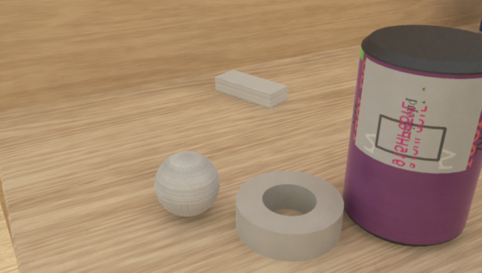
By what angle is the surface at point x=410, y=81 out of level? 90 degrees
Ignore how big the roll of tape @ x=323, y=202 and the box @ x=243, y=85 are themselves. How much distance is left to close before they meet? 13.6cm
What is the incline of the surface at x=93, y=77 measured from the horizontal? 90 degrees
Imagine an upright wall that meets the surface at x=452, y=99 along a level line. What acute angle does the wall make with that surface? 0 degrees
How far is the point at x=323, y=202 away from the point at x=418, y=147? 6.5cm
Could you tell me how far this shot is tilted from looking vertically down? 62 degrees
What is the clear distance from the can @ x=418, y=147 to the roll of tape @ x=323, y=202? 0.6cm
